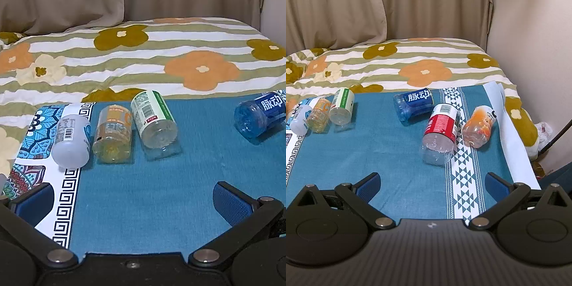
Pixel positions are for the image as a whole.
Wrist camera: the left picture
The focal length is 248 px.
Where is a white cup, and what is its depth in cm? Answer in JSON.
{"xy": [71, 139], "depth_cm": 36.4}
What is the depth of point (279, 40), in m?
1.16
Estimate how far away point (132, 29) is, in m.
1.16
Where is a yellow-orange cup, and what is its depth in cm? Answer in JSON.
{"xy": [113, 134], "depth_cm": 36.8}
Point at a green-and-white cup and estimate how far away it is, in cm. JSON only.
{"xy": [154, 119], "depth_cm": 37.4}
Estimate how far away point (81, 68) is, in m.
1.01
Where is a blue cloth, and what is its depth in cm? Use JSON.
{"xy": [145, 197], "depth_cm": 34.9}
